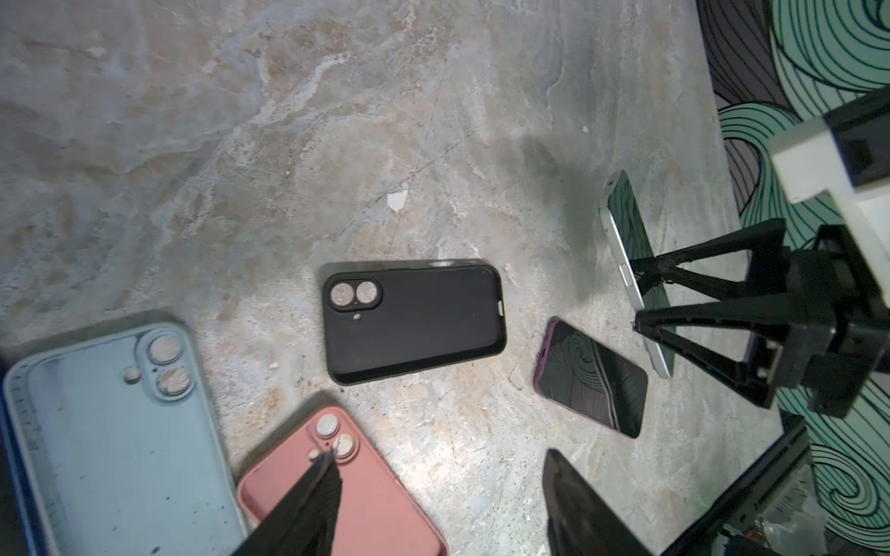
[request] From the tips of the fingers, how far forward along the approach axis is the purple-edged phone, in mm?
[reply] Approximately 177 millimetres
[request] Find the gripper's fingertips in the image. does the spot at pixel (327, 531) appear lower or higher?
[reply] Lower
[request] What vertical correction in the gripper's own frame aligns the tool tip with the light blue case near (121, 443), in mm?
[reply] Down 60 millimetres
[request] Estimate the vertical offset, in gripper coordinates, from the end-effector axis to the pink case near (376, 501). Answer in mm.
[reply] Down 142 millimetres
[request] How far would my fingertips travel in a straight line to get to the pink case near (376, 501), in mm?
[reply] Approximately 166 millimetres
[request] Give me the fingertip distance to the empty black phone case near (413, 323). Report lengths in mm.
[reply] Approximately 156 millimetres
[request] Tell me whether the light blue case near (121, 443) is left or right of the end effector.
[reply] Left
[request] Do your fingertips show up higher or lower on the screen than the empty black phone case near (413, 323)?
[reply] Lower
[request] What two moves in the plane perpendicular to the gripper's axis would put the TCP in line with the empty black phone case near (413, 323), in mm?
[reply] Left 17 millimetres, down 48 millimetres
